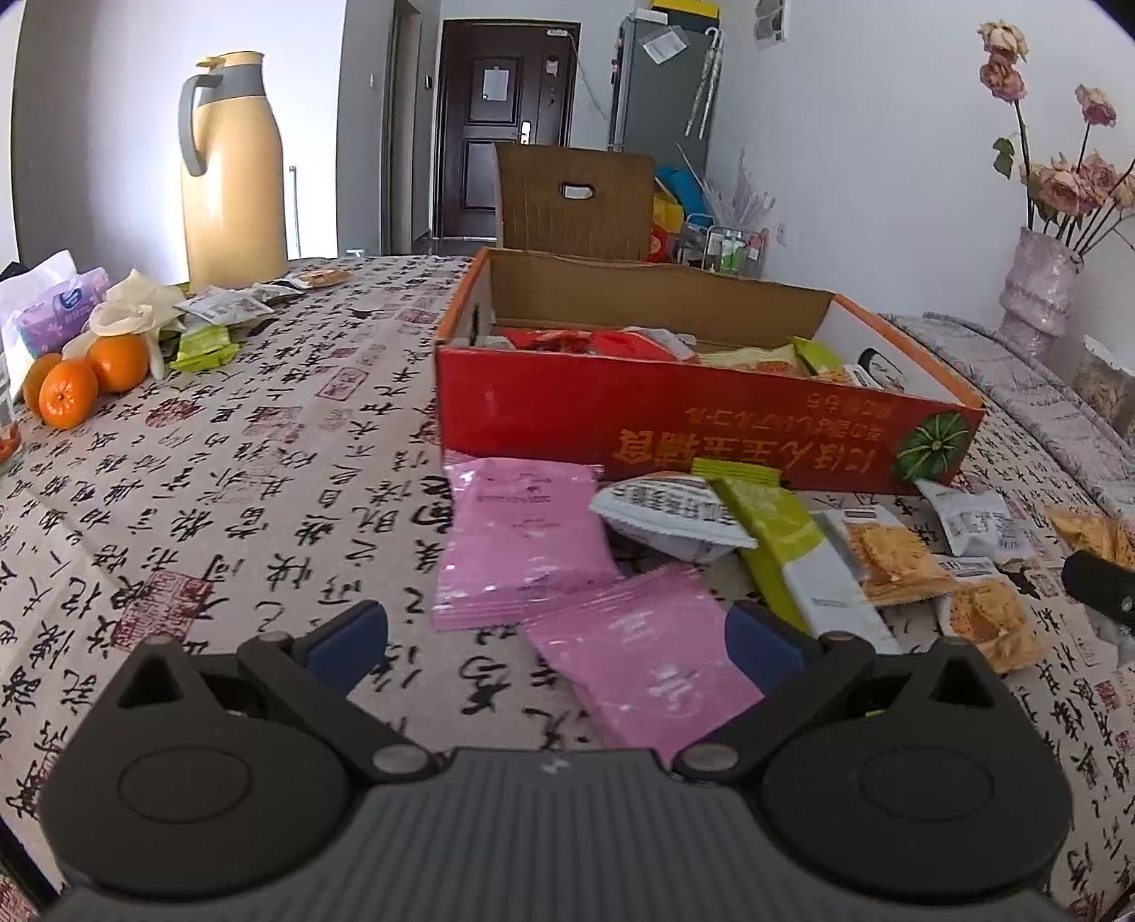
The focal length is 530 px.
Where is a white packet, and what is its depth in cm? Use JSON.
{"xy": [672, 513], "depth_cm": 19.2}
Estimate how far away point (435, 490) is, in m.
0.252
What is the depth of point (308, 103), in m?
1.946
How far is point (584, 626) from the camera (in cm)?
17.3
